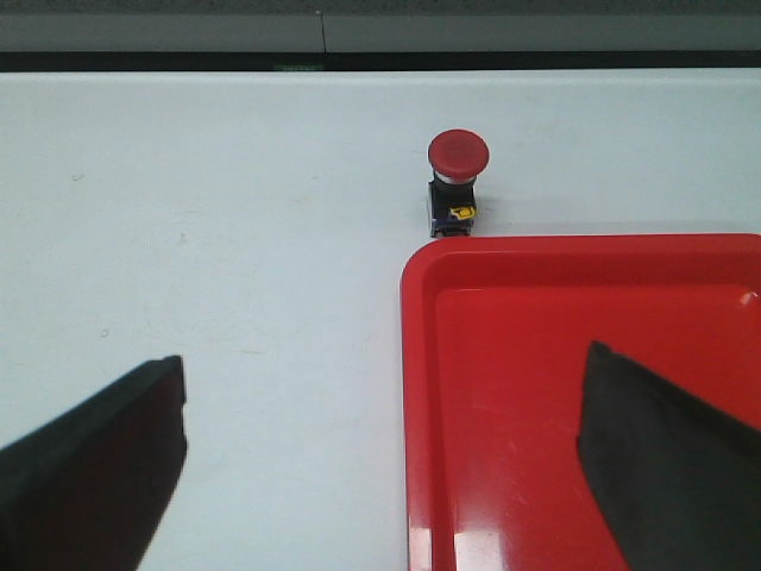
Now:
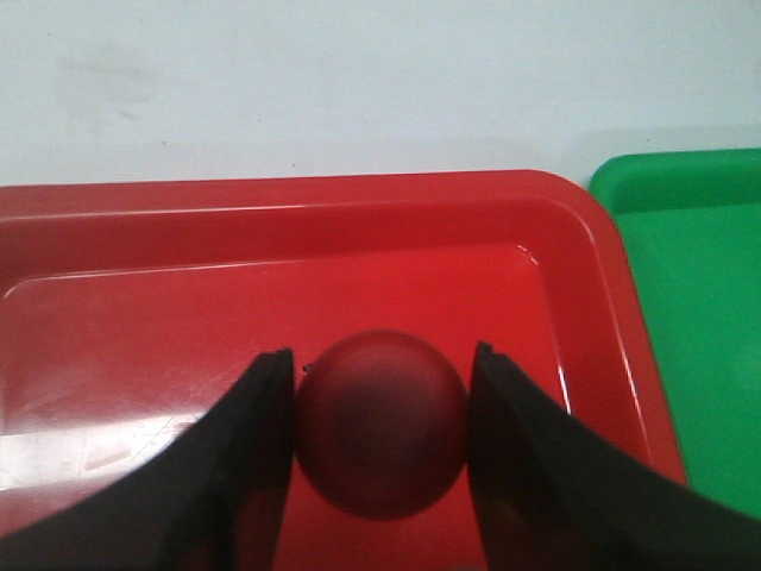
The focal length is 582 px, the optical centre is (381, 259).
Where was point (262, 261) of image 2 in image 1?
[572, 287]
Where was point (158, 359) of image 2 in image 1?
[519, 337]
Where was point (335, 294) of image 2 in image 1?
[620, 309]
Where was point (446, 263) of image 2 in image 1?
[693, 295]
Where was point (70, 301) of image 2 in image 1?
[469, 303]
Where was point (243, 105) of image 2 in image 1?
[550, 203]
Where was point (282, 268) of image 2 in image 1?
[584, 292]
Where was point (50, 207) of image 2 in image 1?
[472, 248]
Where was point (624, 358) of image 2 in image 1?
out of view
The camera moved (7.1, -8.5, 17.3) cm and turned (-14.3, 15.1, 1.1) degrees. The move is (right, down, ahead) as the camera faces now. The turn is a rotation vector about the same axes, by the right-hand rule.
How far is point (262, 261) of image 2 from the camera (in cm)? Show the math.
Same point in image 1: (572, 287)
Lens distortion: small
With the camera's turn undone = (572, 287) rotated by (14.3, -15.1, -1.1) degrees = (413, 139)
Parallax in x = 413 - 262 = 151 px
Pixels from centre = 413 - 381 = 32 px
Depth = (focal length * move right - pixels from centre * move ahead) / parallax = (582 * 7.1 - 32 * 17.3) / 151 = (4132.2 - 553.6) / 151 = 3578.6 / 151 = 23.7 cm
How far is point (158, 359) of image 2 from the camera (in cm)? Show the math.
Same point in image 1: (519, 337)
Lens distortion: small
With the camera's turn undone = (519, 337) rotated by (14.3, -15.1, -1.1) degrees = (362, 189)
Parallax in x = 362 - 158 = 204 px
Pixels from centre = 362 - 381 = -19 px
Depth = (focal length * move right - pixels from centre * move ahead) / parallax = (582 * 7.1 - (-19) * 17.3) / 204 = (4132.2 - (-328.7)) / 204 = 4460.9 / 204 = 21.9 cm
